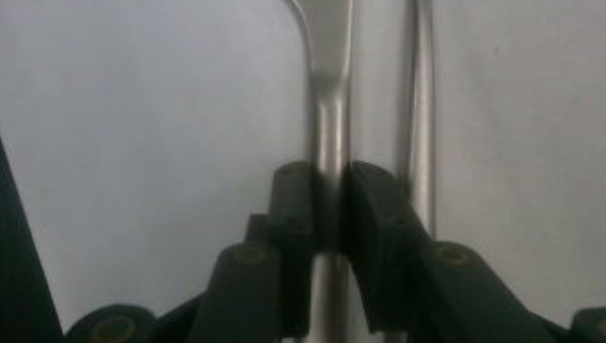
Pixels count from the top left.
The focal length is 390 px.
the fork seen at (422, 86) → the knife seen at (329, 120) length ... 3 cm
estimated depth of the point at (6, 154) ... 11 cm
depth reading for the knife seen at (329, 120) ... 9 cm
the point at (392, 192) vs the fork seen at (422, 86) closest ... the point at (392, 192)
